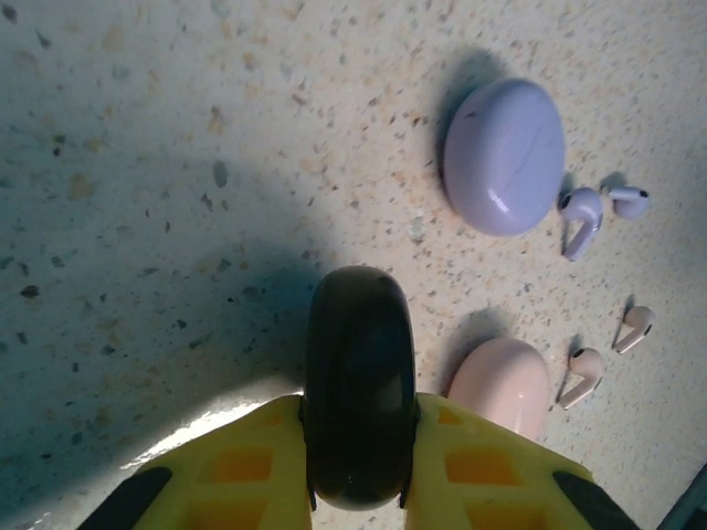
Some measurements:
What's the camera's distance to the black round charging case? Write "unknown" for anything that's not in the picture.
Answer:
Somewhere near 0.069 meters.
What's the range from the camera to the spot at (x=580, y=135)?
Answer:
The spot at (x=580, y=135) sits about 0.188 meters away.
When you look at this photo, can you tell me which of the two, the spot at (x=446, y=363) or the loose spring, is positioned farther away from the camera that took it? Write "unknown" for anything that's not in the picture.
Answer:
unknown
